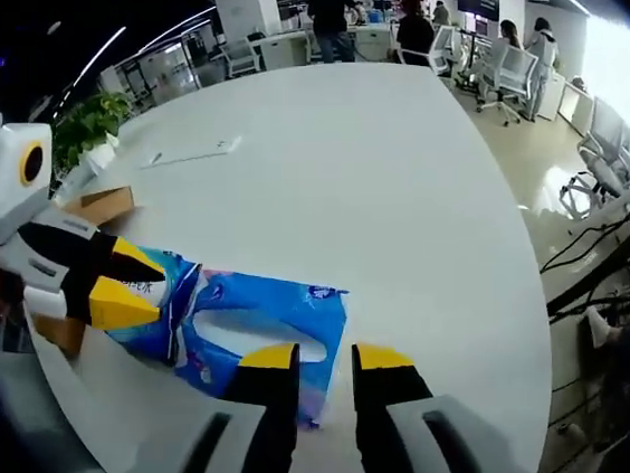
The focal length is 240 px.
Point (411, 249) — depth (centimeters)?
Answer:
Approximately 21.3 centimeters.
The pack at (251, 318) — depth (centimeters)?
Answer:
Approximately 14.3 centimeters.
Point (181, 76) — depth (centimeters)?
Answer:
Approximately 366.8 centimeters.
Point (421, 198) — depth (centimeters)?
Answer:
Approximately 24.8 centimeters.
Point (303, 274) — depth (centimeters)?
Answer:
Approximately 21.7 centimeters.
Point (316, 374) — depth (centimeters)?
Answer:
Approximately 11.8 centimeters.
